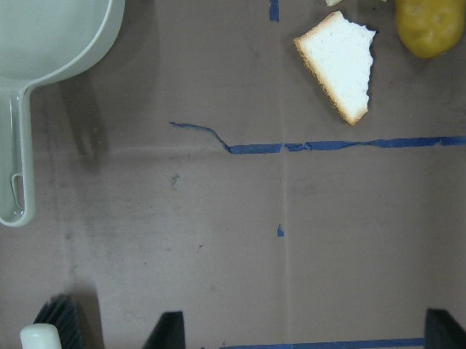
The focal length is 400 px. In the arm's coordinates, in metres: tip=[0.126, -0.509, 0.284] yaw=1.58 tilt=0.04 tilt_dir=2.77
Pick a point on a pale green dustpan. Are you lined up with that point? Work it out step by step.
Pale green dustpan: at (59, 18)
Going straight down, the gripper lands at: (281, 209)
Error right in the image ≈ -0.230 m
Error up in the image ≈ 0.211 m
Image right, in the arm's axes = (cos(yaw), sin(yaw)) = (cos(1.58), sin(1.58)) = (-0.009, 1.000)
Image up, in the arm's axes = (-sin(yaw), cos(yaw)) = (-1.000, -0.009)
Move = error right · image right + error up · image up = -0.230 · (-0.009, 1.000) + 0.211 · (-1.000, -0.009) = (-0.209, -0.232) m
New position = tip + move = (0.126, -0.509) + (-0.209, -0.232) = (-0.083, -0.741) m
Distance to move = √((-0.209)² + (-0.232)²) = 0.312 m
Lined up (within 0.02 m)? 0.312 ≥ 0.02, so no
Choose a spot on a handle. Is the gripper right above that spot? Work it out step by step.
Handle: at (18, 203)
Going straight down, the gripper lands at: (281, 209)
Error right in the image ≈ -0.242 m
Error up in the image ≈ 0.024 m
Image right, in the arm's axes = (cos(yaw), sin(yaw)) = (cos(1.58), sin(1.58)) = (-0.009, 1.000)
Image up, in the arm's axes = (-sin(yaw), cos(yaw)) = (-1.000, -0.009)
Move = error right · image right + error up · image up = -0.242 · (-0.009, 1.000) + 0.024 · (-1.000, -0.009) = (-0.022, -0.242) m
New position = tip + move = (0.126, -0.509) + (-0.022, -0.242) = (0.104, -0.751) m
Distance to move = √((-0.022)² + (-0.242)²) = 0.243 m
Lined up (within 0.02 m)? 0.243 ≥ 0.02, so no
